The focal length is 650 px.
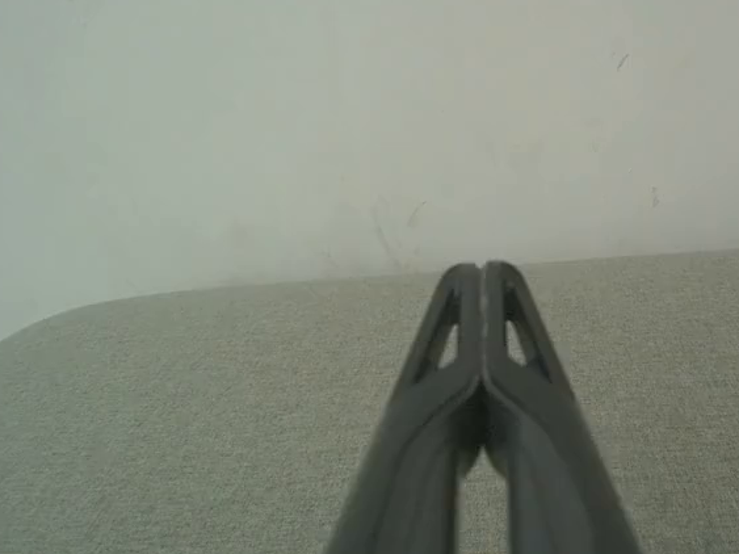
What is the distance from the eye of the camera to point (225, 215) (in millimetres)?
651

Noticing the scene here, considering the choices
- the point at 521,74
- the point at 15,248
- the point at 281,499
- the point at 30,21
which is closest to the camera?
the point at 281,499

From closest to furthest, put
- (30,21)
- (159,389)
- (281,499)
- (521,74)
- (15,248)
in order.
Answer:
(281,499)
(159,389)
(521,74)
(30,21)
(15,248)

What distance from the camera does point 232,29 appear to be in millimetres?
549

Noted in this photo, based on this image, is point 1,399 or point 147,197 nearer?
point 1,399

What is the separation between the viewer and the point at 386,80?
542 mm

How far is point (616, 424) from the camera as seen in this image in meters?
0.297

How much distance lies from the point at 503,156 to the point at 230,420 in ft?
1.036

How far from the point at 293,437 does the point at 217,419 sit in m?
0.054

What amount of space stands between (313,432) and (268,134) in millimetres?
327

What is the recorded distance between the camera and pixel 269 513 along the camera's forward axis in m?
0.309

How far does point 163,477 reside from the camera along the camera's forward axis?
35.1cm

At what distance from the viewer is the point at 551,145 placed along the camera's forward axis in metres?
0.539

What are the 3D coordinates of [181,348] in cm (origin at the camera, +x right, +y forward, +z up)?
(-12.1, 46.9, -4.5)

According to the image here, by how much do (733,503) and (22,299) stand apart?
0.717 metres

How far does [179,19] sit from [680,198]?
1.511ft

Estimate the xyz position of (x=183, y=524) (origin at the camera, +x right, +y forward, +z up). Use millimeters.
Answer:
(-79, 319, -107)

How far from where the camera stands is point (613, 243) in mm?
575

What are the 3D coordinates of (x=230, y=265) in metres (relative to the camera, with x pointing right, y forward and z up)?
(-0.134, 0.682, 0.013)

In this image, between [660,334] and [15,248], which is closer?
[660,334]

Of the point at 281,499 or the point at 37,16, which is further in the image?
the point at 37,16

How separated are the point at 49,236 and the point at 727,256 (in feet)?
2.071

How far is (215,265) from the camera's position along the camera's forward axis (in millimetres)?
685
